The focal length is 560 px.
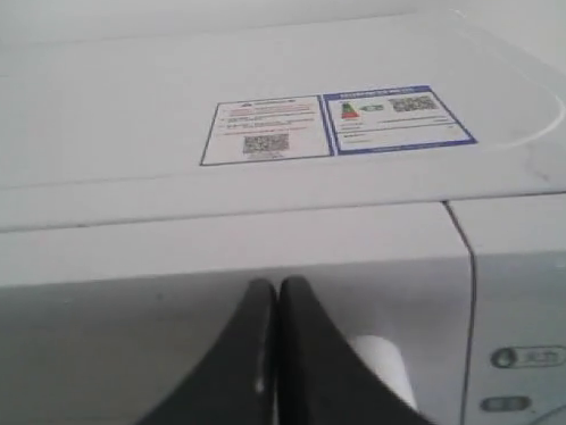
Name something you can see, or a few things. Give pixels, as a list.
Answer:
- handle (385, 364)

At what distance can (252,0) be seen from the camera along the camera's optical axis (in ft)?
1.389

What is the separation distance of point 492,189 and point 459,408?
57 millimetres

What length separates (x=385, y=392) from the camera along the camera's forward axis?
0.251 ft

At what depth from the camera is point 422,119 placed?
0.200 metres

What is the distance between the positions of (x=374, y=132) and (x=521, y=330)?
8.4 cm

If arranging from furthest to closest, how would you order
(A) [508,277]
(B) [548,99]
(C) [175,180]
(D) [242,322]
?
(B) [548,99], (C) [175,180], (A) [508,277], (D) [242,322]

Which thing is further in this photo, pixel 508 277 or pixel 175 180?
pixel 175 180

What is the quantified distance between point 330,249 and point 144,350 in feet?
0.166

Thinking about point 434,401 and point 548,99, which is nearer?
point 434,401

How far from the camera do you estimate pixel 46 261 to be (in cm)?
13.7

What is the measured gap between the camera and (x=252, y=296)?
10.7cm

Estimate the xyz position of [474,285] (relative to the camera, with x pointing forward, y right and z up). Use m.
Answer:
(0.128, 0.043, -0.016)

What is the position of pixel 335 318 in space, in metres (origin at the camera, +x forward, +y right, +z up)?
(0.133, 0.012, -0.025)

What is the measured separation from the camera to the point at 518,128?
18.5 cm

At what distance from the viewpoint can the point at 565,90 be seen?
0.217 meters

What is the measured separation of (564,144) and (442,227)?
64mm

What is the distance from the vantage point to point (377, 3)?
0.426 metres
